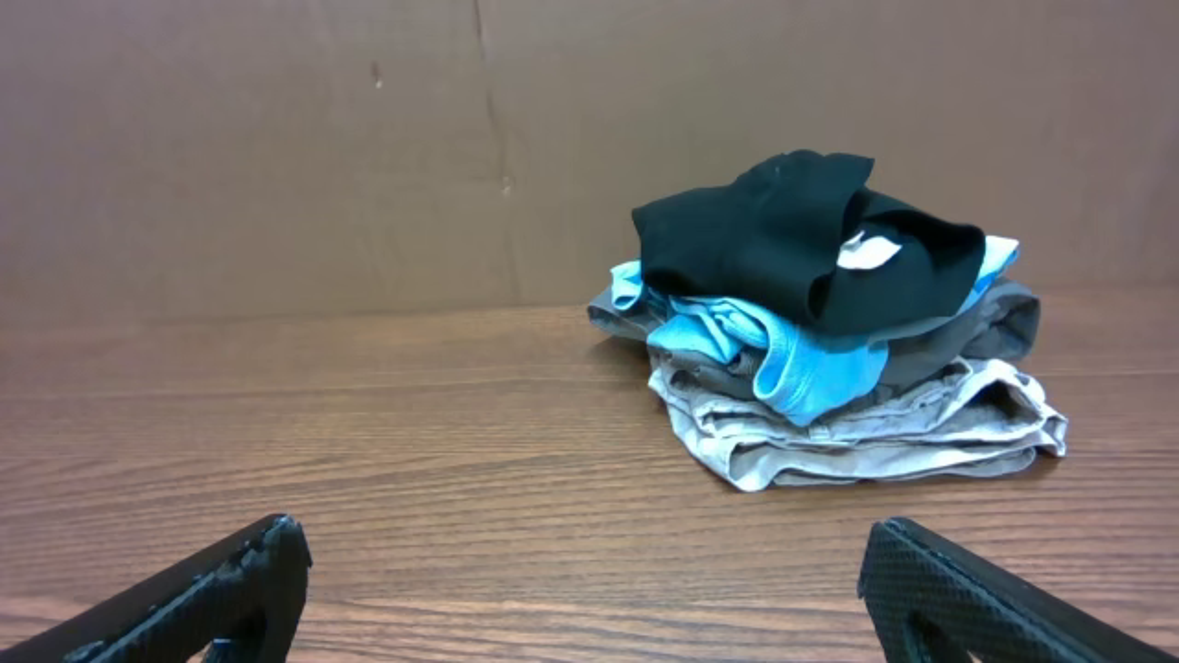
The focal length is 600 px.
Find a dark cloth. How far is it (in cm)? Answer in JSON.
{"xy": [743, 240], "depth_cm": 37.8}
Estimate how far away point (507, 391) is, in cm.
48.7
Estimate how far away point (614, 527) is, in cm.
34.3
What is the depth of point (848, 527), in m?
0.33
